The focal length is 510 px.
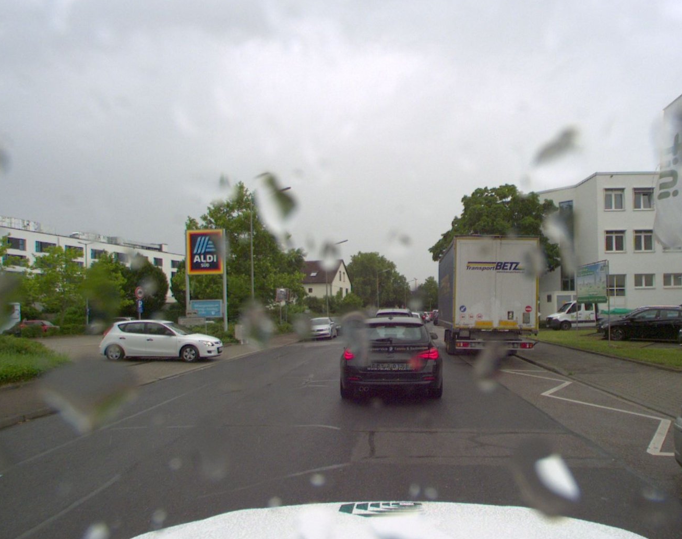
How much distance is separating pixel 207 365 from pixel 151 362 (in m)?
2.43

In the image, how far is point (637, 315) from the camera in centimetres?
2165

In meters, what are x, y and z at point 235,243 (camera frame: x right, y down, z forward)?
(-8.01, -1.85, 40.14)

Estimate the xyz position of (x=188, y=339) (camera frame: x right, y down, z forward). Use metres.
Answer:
(-5.33, 2.51, 18.13)

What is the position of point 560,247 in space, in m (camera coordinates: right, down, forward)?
(21.15, -2.00, 47.43)

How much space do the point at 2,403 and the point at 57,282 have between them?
39.3 meters

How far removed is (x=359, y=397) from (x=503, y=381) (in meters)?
4.21

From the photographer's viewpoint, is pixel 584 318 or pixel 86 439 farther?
pixel 584 318

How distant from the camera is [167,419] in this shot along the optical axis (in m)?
7.86

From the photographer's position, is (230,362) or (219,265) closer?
(230,362)

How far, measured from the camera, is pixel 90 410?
30.6ft

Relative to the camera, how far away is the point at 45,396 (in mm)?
10824

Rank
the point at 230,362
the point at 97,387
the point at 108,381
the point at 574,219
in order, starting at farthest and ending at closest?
1. the point at 574,219
2. the point at 230,362
3. the point at 108,381
4. the point at 97,387

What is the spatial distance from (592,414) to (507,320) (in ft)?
25.5

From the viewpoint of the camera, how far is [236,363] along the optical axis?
17167 millimetres

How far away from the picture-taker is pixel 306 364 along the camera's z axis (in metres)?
15.5

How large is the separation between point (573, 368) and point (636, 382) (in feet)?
9.13

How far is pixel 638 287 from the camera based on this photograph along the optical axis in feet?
136

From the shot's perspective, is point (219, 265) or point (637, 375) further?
point (219, 265)

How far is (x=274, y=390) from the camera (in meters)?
10.2

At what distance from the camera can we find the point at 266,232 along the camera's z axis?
38.2 m

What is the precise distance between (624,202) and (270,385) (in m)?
41.3

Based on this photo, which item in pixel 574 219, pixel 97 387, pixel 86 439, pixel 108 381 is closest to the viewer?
pixel 86 439
